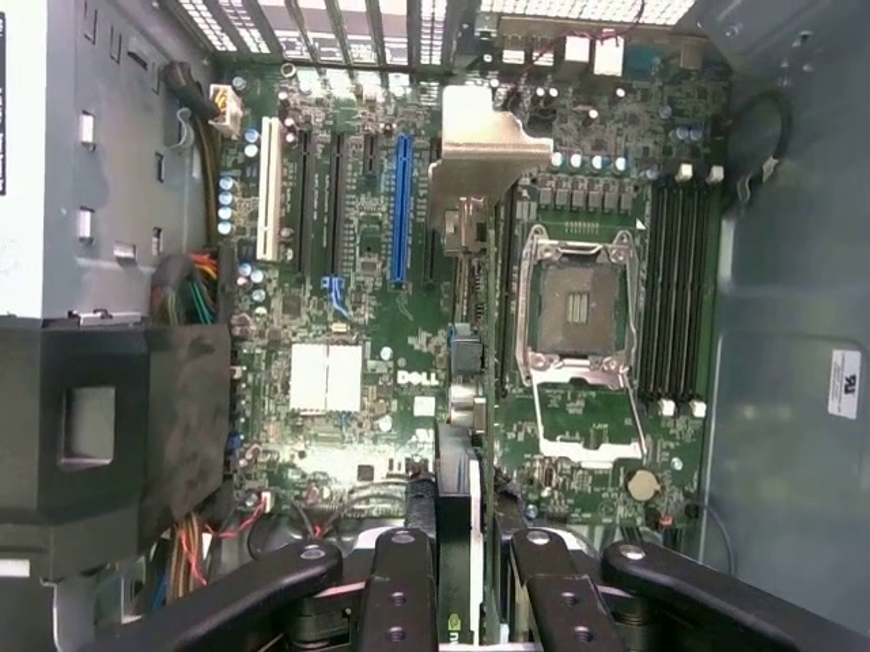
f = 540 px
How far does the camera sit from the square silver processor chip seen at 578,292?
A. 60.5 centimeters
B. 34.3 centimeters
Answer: B
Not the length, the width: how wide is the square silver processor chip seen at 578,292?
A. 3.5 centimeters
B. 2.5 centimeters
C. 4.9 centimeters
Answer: C
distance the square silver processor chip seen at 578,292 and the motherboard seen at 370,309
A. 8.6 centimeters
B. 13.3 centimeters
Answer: B
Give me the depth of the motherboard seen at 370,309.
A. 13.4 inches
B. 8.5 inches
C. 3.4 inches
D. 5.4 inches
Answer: A
